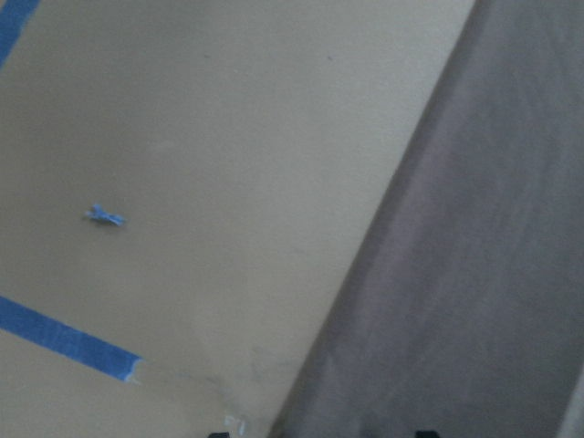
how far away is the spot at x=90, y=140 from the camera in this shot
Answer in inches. 6.1 inches.
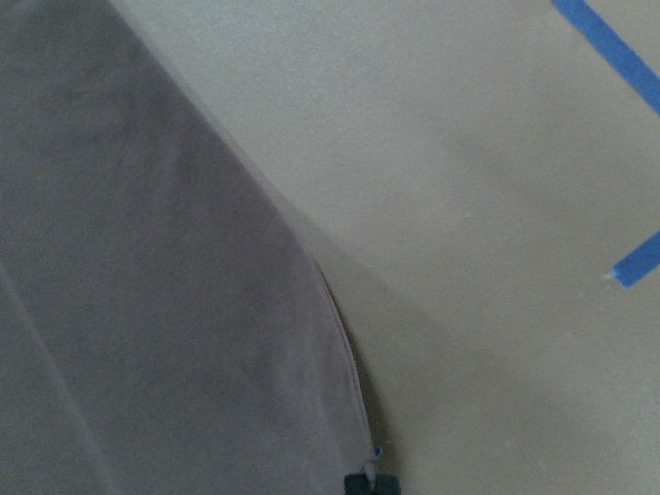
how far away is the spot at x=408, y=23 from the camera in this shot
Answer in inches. 8.2 inches.
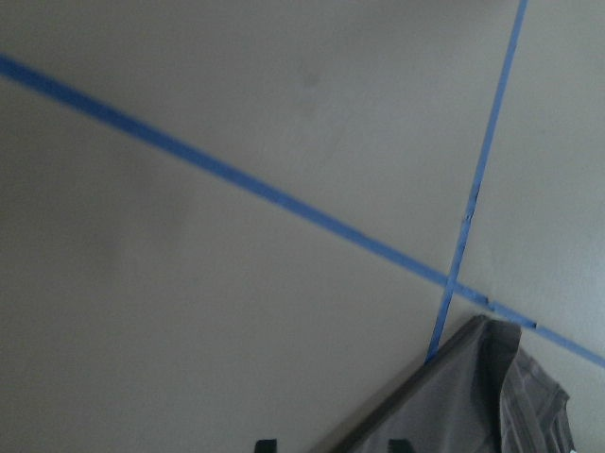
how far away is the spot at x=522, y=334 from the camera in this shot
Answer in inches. 15.8 inches.
